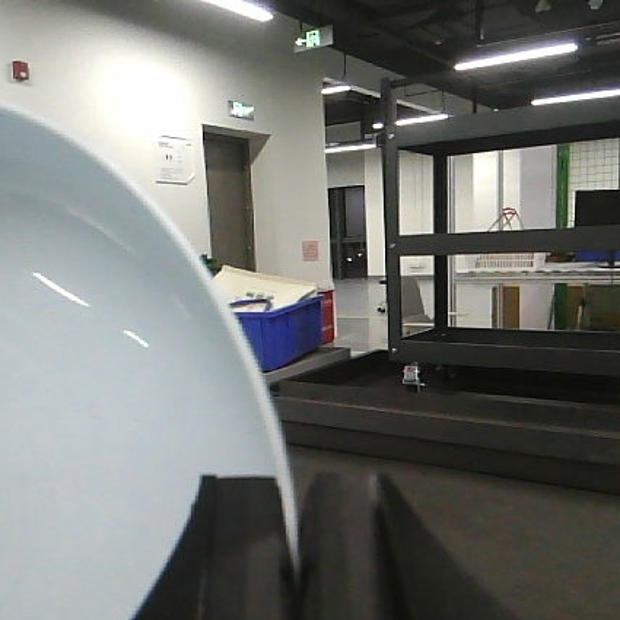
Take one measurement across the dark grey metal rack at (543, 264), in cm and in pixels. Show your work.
Real size ≈ 57.9 cm
Opposite edges: (543, 369), (544, 106)
Apparent size = sqrt((544 - 543)^2 + (369 - 106)^2) = 263 px
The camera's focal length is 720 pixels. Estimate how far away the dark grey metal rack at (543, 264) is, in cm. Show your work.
Depth = focal length * real size / apparent size = 720 * 57.9 / 263 = 158.5 cm
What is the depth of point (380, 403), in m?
1.400
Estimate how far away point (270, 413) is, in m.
0.137
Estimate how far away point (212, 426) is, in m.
0.147
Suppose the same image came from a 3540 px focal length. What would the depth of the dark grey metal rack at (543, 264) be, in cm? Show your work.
Depth = focal length * real size / apparent size = 3540 * 57.9 / 263 = 779.3 cm
